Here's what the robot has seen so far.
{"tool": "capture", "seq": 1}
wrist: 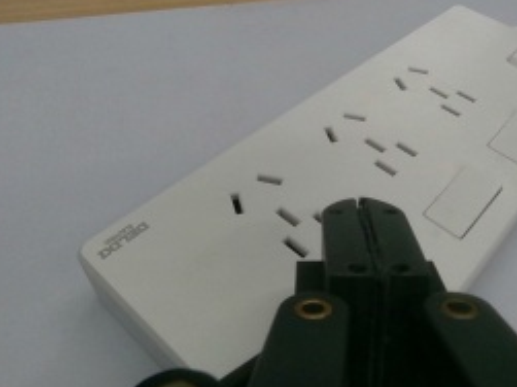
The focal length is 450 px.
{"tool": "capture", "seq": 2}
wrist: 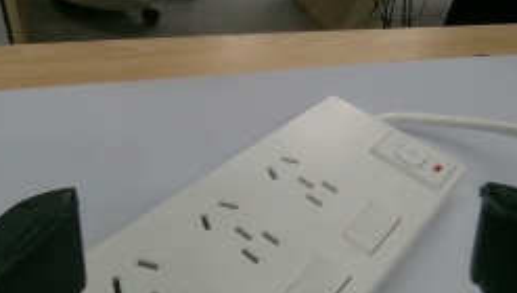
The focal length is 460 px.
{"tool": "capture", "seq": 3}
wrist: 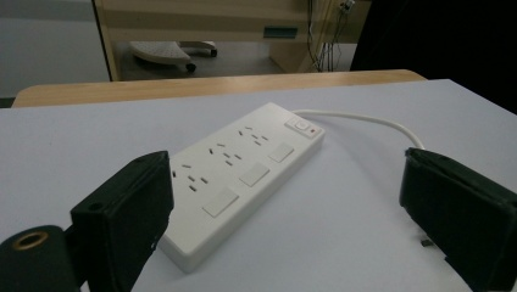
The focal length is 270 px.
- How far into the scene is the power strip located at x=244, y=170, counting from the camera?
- 245 millimeters
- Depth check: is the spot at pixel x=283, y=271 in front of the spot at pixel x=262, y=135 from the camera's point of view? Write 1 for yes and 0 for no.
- 1
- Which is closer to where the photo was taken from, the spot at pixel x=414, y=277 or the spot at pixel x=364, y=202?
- The spot at pixel x=414, y=277
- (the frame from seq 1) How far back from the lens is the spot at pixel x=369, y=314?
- 77 millimeters
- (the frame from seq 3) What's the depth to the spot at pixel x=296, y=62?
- 1809 millimeters
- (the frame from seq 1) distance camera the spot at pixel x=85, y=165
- 182 millimeters
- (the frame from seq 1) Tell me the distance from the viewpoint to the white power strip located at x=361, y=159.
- 149 millimeters
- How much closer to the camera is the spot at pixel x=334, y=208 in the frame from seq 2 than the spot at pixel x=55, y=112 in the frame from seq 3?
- 103 millimeters
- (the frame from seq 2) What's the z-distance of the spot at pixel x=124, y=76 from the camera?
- 333 millimeters
